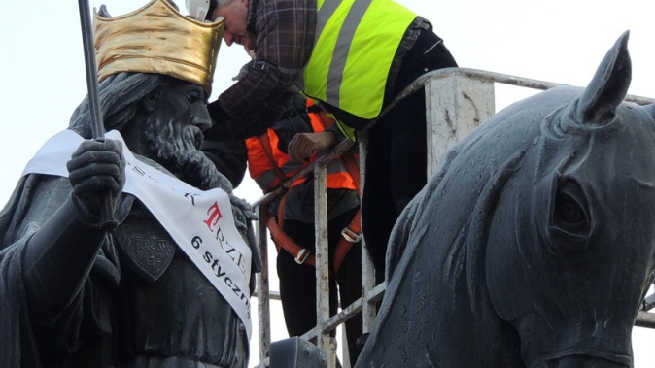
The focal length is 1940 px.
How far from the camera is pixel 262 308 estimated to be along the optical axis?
11.3 meters

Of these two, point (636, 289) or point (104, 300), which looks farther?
point (104, 300)

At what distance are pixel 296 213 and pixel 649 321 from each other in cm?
220

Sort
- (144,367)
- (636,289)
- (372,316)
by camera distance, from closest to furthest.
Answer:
(636,289) → (144,367) → (372,316)

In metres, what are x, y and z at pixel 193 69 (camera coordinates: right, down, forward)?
(-0.52, -0.44, 7.50)

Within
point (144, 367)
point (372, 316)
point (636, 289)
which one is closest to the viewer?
point (636, 289)

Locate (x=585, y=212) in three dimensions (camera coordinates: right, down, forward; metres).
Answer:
(0.63, 0.07, 4.73)

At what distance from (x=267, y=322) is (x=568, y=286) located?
6.68m

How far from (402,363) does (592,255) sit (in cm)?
63

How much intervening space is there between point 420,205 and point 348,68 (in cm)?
448

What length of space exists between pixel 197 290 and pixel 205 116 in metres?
1.02

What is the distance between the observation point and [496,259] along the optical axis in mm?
4863

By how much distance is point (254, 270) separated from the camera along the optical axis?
7.25 meters

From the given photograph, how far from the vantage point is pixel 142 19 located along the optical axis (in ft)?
24.6

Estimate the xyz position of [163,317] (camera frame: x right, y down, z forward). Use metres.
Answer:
(-0.56, 0.45, 6.62)

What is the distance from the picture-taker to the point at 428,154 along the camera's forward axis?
365 inches

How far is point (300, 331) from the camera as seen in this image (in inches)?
418

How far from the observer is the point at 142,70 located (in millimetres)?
7381

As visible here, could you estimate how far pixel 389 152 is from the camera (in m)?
9.72

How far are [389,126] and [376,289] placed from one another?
86 cm

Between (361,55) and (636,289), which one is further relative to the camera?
(361,55)

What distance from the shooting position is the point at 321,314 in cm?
1033

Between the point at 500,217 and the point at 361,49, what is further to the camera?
the point at 361,49
